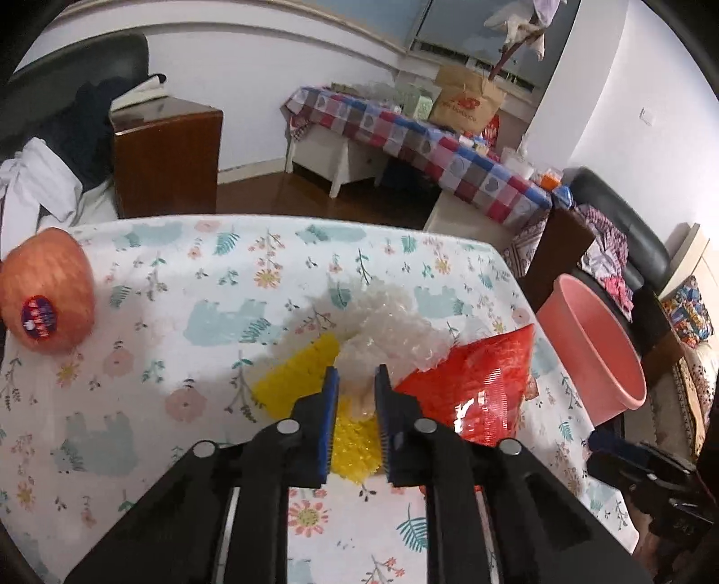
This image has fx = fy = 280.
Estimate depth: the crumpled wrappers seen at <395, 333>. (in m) 0.142m
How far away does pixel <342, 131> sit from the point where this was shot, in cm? 110.0cm
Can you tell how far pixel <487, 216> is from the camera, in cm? 94.3cm
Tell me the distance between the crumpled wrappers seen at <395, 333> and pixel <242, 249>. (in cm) 14.0cm
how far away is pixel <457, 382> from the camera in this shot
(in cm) 12.1cm
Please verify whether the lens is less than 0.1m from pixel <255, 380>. no
